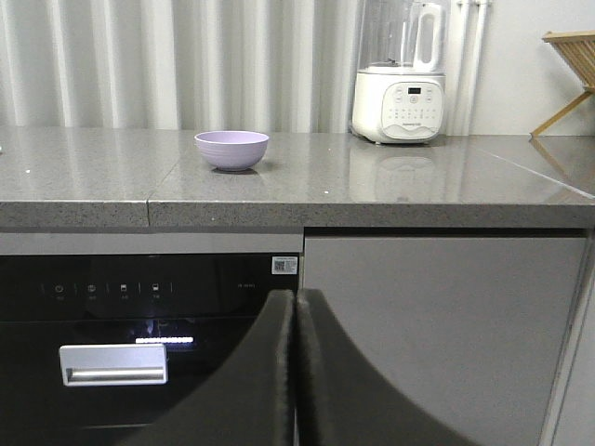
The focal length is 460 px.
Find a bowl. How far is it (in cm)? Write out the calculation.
Location: (231, 150)
Edges: (199, 151), (266, 151)
Size in pixels = 266 - 199 = 67 px
Physical size ≈ 11.9 cm
Distance from the camera = focal length × physical size / size in pixels = 460 × 11.9 / 67 = 81.7 cm
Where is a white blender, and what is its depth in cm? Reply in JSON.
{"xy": [402, 76], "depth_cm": 107.9}
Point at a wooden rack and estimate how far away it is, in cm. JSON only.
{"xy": [572, 63], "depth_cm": 119.2}
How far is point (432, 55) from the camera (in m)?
1.113
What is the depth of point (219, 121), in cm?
128.4
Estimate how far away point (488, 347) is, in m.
0.827
